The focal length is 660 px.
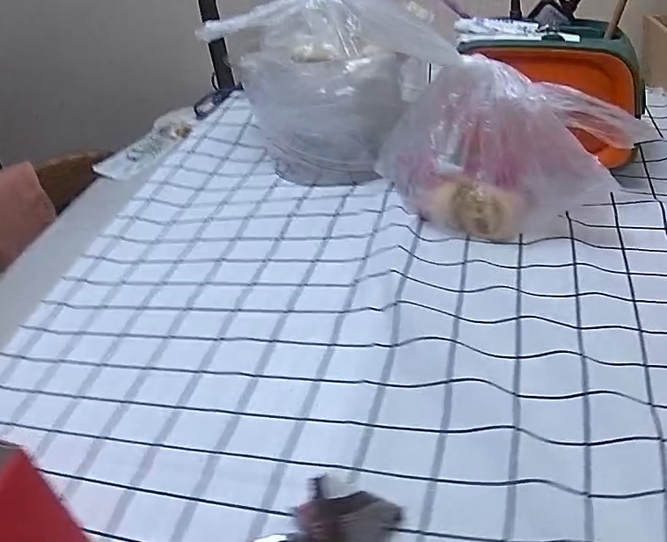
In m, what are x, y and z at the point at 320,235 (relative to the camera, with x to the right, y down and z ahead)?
(-0.012, -0.034, 0.625)

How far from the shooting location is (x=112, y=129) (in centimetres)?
119.6

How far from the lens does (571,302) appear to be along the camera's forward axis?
482mm

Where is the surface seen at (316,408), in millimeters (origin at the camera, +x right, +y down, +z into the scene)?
(-11, 92, 430)

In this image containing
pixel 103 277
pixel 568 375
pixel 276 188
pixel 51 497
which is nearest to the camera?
pixel 51 497

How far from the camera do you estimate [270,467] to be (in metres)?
0.39

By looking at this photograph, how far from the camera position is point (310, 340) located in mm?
491

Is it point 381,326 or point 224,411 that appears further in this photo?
point 381,326

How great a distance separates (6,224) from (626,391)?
2.754 ft

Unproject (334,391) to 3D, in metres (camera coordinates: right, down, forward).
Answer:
(0.001, 0.082, 0.441)

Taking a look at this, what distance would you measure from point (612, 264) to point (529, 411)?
19.0cm

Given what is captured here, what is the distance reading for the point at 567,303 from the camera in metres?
0.48

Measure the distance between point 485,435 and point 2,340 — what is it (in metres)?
0.46

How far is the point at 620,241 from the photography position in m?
0.55

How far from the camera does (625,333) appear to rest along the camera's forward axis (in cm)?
44.3

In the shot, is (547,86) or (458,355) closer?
(458,355)

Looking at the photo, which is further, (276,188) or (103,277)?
(276,188)

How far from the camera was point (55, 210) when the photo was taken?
0.94m

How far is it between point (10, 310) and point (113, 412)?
0.794ft

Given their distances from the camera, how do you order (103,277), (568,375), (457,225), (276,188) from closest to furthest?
(568,375) < (457,225) < (103,277) < (276,188)

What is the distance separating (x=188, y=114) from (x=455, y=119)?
1.883ft

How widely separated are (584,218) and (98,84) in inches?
36.40

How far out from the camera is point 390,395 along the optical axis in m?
0.43
